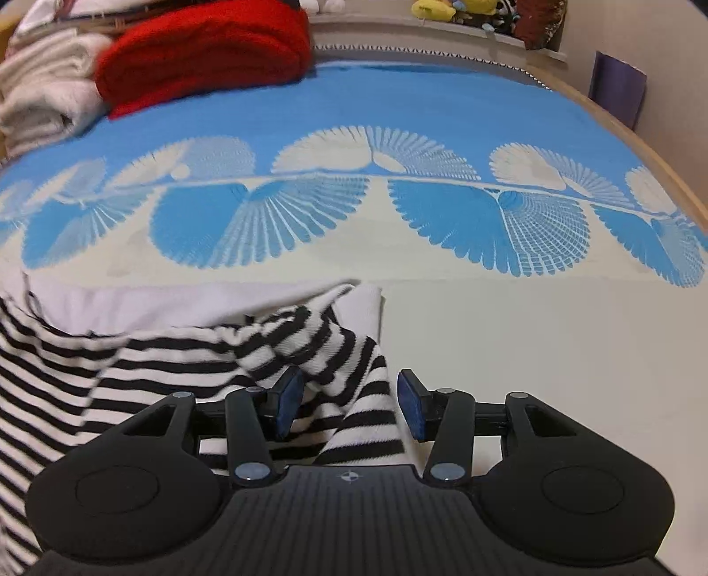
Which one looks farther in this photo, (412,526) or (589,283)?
(589,283)

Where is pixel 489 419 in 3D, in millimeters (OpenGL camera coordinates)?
(40, -35, -85)

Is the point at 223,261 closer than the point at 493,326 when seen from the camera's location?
No

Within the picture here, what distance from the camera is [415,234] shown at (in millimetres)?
325

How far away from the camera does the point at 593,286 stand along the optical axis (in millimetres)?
281

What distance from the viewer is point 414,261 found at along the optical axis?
30.1 cm

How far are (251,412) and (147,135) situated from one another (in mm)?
717

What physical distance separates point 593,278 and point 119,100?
1.103m

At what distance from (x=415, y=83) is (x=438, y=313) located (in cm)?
68.9

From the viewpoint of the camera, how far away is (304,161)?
42.1 cm

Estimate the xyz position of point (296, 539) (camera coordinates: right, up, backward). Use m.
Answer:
(-0.008, -0.036, -0.039)

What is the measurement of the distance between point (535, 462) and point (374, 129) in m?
0.531

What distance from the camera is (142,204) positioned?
0.378 metres

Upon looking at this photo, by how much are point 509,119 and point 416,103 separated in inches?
7.78

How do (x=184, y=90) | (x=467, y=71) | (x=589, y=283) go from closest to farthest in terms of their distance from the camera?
(x=589, y=283) < (x=184, y=90) < (x=467, y=71)

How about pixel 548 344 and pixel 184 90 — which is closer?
pixel 548 344

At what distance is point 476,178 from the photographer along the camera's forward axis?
0.397 metres

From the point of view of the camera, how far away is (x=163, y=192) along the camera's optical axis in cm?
39.4

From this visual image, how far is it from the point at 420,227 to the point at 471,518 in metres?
0.313

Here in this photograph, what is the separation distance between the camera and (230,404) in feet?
0.283

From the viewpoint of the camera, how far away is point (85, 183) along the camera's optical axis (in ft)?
1.432

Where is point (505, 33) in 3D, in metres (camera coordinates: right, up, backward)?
(0.629, 1.074, -0.912)

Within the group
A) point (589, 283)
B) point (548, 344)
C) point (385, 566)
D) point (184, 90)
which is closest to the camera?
point (385, 566)
